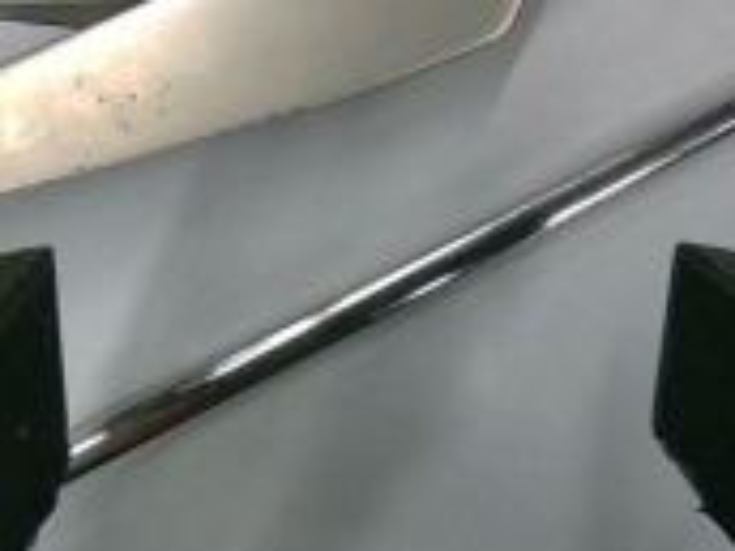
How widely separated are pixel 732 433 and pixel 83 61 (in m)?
0.08

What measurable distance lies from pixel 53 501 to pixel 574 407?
75 mm

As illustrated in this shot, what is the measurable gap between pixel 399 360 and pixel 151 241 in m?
0.04

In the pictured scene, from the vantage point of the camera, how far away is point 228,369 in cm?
12.9

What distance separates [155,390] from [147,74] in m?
0.05

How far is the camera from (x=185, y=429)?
0.425 ft

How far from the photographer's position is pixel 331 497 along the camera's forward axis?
132 millimetres

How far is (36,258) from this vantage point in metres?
0.10

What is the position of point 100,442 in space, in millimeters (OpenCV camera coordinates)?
(-38, 23, 129)

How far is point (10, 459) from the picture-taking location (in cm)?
7.8

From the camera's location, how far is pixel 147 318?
0.13 m

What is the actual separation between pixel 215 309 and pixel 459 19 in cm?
5.1

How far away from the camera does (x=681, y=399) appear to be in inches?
3.79

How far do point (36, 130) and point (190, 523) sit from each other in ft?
0.20

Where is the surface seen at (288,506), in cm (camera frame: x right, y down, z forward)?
(-1.1, 3.3, 13.2)

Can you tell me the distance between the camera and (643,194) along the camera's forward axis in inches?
5.16

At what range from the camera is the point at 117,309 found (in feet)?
0.42

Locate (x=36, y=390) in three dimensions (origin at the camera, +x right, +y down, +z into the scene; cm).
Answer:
(-3.1, 1.1, 8.3)
